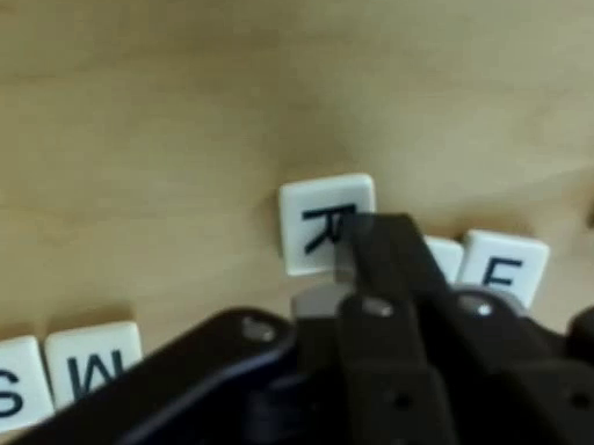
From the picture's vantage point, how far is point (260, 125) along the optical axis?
0.530 ft

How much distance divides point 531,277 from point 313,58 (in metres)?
0.07

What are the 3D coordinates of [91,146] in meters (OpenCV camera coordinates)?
(-0.038, -0.014, 0.155)

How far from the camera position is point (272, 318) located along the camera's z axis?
12.4 cm

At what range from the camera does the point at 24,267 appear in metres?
0.16

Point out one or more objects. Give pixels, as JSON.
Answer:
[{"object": "half-hidden tile", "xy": [444, 254]}]

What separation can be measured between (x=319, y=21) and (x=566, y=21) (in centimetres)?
5.0

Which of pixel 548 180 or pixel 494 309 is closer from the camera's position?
pixel 494 309

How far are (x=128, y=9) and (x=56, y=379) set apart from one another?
0.07 meters

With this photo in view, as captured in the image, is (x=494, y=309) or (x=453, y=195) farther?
(x=453, y=195)

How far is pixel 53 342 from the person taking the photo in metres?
0.17

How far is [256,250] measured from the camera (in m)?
0.17

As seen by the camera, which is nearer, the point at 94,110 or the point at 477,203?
the point at 94,110

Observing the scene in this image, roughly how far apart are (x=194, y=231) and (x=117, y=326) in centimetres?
2.4

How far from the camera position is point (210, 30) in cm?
15.2

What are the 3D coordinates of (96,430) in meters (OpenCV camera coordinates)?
(-0.023, 0.024, 0.100)

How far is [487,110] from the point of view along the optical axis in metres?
0.17

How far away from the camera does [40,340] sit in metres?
0.17
